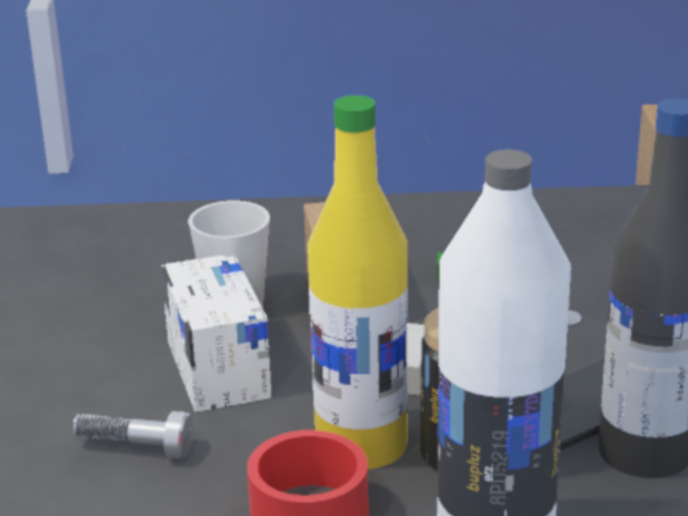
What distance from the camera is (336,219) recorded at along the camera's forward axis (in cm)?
110.8

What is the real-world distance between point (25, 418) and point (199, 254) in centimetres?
22.1

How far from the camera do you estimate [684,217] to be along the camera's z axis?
1.085 m

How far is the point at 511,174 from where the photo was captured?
3.146 ft

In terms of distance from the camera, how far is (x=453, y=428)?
3.411ft

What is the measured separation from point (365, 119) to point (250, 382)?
302 mm

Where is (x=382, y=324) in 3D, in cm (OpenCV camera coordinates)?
(2.9, 5.1, 113.5)

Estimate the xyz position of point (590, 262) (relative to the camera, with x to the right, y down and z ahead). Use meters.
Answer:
(0.246, 0.005, 1.490)

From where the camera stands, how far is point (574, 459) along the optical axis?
3.938 ft

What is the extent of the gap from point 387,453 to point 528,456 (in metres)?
0.188

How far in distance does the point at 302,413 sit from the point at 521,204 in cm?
37.3

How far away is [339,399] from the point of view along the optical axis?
3.830 feet

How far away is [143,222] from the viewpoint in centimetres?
159.1

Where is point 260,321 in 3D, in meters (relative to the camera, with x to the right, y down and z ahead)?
(-0.070, 0.053, 1.249)

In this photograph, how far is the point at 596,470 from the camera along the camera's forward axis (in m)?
1.187

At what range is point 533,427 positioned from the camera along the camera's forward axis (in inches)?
40.28
